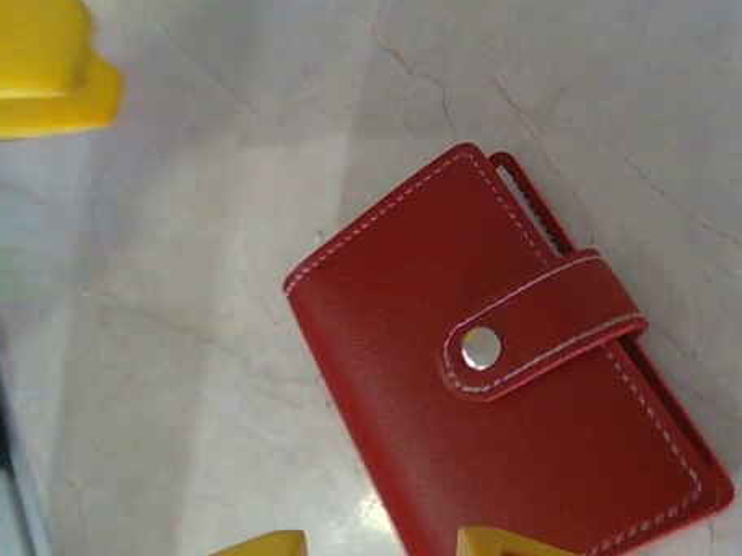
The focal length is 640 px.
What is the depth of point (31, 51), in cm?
9.7
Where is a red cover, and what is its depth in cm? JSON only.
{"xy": [563, 444], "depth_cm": 14.1}
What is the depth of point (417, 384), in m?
0.159
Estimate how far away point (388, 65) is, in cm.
20.4
